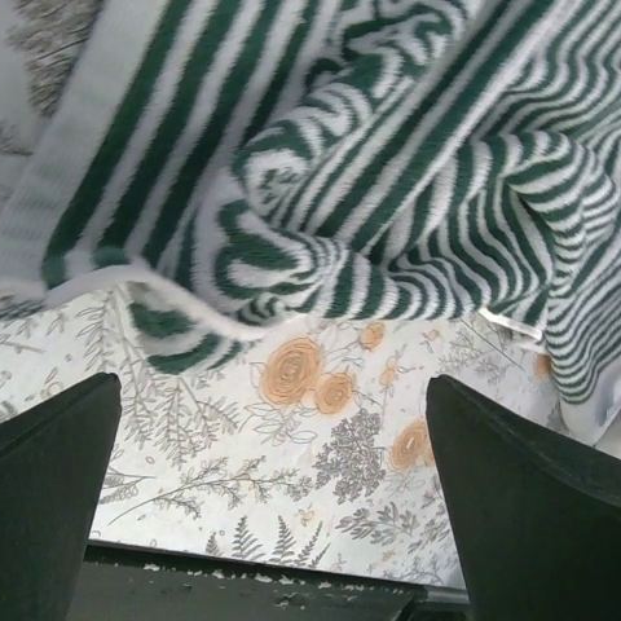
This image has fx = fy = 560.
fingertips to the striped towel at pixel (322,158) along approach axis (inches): 4.6
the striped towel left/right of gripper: right
